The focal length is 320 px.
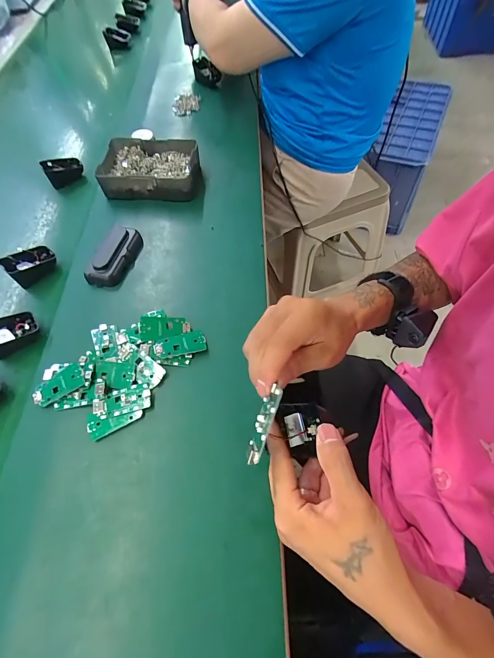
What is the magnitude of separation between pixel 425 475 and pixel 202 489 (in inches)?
10.70

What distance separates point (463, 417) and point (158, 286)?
42.5 centimetres

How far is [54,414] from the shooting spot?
1.231 feet

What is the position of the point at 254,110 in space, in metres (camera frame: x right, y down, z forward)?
(0.017, -0.504, 0.736)

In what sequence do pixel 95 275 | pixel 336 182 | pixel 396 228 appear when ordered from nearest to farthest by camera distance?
1. pixel 95 275
2. pixel 336 182
3. pixel 396 228

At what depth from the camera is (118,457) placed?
0.344m

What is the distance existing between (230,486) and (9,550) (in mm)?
228

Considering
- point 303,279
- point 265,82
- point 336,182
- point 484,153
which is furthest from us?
point 484,153

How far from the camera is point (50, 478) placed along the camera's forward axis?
1.154ft

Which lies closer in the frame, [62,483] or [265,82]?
[62,483]

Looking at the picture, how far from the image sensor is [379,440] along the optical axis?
1.522 ft

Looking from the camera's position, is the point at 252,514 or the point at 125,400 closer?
the point at 252,514

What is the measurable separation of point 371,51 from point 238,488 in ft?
2.553

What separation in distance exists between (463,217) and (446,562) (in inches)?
15.47

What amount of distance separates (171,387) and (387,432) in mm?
318

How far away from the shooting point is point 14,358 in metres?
0.429

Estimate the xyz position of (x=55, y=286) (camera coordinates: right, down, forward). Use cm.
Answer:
(-30.0, -6.7, 50.1)

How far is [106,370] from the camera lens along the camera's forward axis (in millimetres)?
390

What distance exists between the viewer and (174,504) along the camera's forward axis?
1.073ft

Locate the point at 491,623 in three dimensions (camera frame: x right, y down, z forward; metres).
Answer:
(0.176, 0.212, 0.229)

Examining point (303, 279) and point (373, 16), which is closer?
point (373, 16)

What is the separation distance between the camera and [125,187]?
21.63 inches

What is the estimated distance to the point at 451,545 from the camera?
37.2 cm
